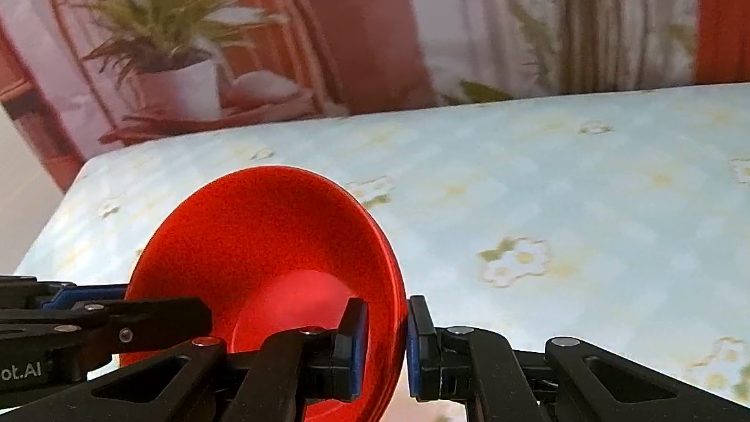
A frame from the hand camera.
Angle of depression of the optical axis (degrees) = 41
